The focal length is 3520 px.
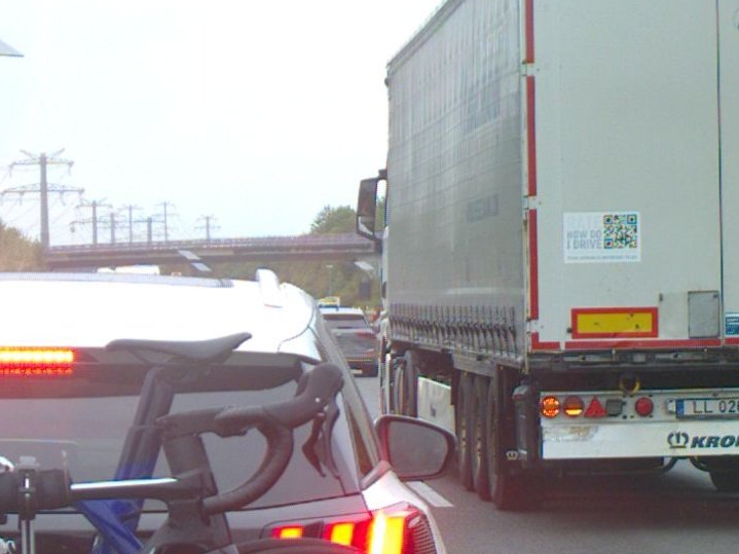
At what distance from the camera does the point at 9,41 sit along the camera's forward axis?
64.8 m

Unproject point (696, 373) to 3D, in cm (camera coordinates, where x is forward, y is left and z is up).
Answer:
(2274, -210, -61)

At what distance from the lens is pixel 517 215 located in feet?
83.6

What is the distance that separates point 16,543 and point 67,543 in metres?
0.08

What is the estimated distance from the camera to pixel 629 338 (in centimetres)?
2270

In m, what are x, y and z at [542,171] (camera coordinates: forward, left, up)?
(23.18, -1.13, 0.69)

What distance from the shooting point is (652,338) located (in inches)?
894

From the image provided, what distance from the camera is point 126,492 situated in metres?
5.70

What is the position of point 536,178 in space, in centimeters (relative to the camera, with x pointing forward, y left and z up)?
(2320, -109, 64)

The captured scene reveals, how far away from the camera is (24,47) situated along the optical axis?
68075 mm

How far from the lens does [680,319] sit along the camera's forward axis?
74.4 ft

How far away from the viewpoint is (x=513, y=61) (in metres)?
26.0

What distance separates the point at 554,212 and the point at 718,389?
435 cm

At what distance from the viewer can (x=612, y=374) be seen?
22653mm
